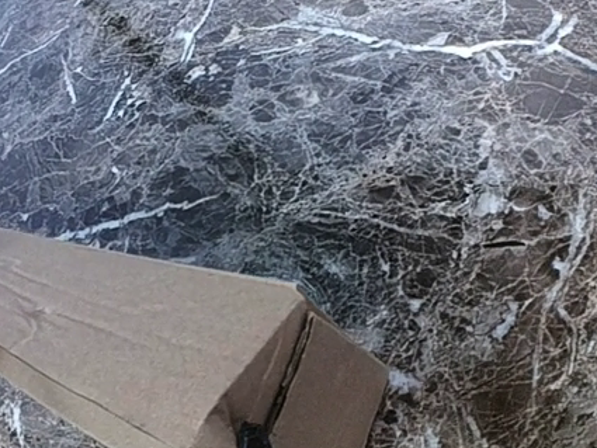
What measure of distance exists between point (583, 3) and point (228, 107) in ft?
0.690

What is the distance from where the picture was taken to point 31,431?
0.240 meters

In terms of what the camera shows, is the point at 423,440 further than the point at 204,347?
Yes

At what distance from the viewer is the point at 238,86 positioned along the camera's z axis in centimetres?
27.7

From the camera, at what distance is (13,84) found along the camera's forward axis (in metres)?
0.423

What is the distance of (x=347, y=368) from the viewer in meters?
0.141

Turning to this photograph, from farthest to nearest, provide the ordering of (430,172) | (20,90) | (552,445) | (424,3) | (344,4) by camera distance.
(20,90)
(344,4)
(424,3)
(430,172)
(552,445)

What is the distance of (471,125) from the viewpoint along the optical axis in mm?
209

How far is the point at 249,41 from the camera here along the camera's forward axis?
0.950ft

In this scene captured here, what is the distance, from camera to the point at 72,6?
43.3cm

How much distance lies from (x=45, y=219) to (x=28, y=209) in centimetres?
2.9

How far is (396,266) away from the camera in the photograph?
0.199m

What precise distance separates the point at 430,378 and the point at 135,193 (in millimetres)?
197

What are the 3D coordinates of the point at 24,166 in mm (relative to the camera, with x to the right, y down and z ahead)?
(-223, -46, 347)

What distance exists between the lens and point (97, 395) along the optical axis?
0.091 metres

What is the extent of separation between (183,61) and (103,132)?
0.251 ft

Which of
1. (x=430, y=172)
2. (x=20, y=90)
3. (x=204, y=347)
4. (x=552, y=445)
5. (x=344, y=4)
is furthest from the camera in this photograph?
(x=20, y=90)

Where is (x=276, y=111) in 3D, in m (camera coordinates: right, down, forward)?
(-0.012, -0.061, 0.258)

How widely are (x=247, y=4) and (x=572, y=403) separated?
29.9 cm

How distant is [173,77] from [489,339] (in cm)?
25.1

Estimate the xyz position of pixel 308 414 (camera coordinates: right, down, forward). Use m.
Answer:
(0.003, 0.050, 0.121)

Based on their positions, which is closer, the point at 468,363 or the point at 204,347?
the point at 204,347

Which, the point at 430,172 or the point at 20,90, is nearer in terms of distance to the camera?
the point at 430,172
